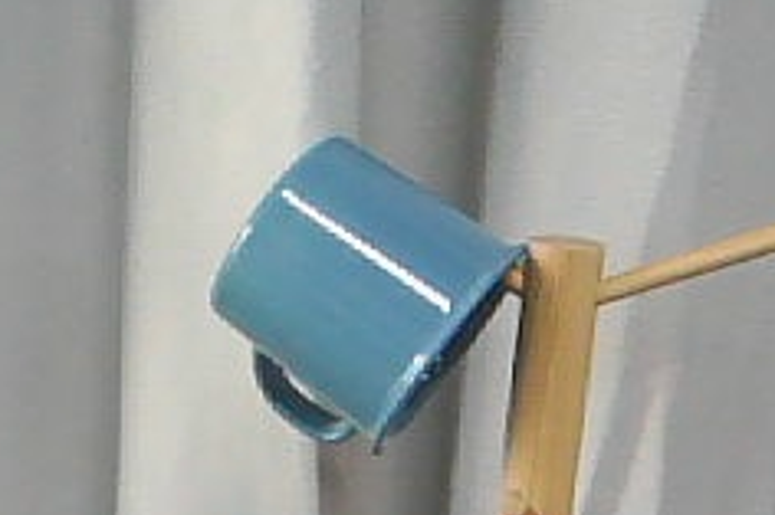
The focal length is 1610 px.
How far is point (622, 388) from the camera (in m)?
0.58
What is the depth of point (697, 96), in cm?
55.1
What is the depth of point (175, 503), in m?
0.65
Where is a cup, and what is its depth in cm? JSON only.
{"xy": [359, 283], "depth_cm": 44.2}
